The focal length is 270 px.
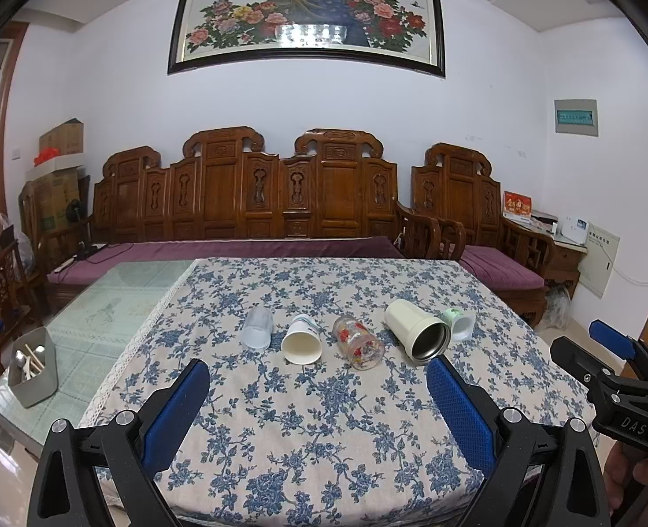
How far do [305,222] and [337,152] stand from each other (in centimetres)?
46.4

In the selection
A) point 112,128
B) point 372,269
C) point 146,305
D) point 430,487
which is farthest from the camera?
point 112,128

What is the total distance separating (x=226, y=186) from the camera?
150.4cm

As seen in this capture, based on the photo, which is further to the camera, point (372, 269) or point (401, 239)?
point (401, 239)

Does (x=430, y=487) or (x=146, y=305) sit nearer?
(x=430, y=487)

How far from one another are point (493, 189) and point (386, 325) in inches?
63.05

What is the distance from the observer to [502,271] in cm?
114.4

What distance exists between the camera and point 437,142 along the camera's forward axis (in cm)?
153.3

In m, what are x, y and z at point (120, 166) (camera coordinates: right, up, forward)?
(-1.401, 0.711, 1.404)

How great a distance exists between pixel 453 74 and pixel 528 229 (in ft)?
3.738

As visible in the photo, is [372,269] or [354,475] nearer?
[354,475]

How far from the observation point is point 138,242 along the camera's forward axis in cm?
146.8

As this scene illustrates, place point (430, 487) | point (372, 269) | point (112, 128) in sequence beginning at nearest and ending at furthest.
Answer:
point (430, 487)
point (372, 269)
point (112, 128)

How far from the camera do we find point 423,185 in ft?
5.171

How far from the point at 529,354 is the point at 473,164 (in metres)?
1.487

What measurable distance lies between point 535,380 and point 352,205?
133.4cm

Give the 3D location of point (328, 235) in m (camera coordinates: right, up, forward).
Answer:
(0.028, 0.164, 1.571)

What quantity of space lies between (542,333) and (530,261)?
0.448 meters

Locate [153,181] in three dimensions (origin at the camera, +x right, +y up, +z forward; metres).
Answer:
(-1.105, 0.557, 1.459)

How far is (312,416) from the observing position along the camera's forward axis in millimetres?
352

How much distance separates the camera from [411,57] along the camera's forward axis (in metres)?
1.318

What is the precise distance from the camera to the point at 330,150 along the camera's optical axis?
59.42 inches

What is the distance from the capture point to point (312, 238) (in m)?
1.534
